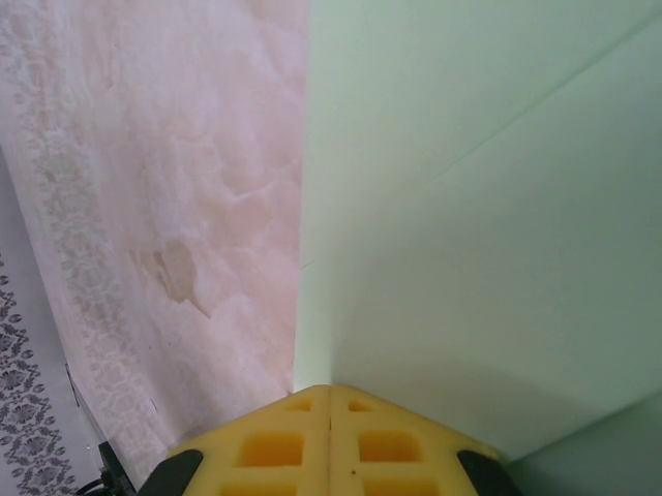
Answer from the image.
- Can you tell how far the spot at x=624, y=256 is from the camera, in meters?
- 0.045 m.
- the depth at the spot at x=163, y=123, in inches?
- 4.9 in.
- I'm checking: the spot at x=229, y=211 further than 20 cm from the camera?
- No.
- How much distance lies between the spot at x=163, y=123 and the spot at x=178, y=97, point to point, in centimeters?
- 1.5 cm.
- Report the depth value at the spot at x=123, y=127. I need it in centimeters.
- 15.1 cm.
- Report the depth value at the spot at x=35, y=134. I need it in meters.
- 0.292 m.
